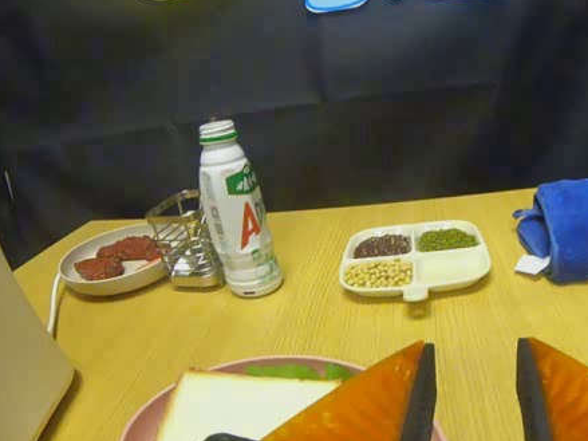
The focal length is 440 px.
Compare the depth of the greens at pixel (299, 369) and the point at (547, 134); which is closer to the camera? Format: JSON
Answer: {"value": "greens at pixel (299, 369)"}
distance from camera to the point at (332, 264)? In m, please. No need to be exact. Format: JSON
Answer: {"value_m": 0.54}
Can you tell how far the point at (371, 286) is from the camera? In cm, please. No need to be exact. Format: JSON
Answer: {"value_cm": 44}
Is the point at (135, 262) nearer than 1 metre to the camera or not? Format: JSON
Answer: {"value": true}
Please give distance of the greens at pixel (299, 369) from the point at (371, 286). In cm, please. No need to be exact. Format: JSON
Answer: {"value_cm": 14}
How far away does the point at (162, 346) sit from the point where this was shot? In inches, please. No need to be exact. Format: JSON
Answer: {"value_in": 17}
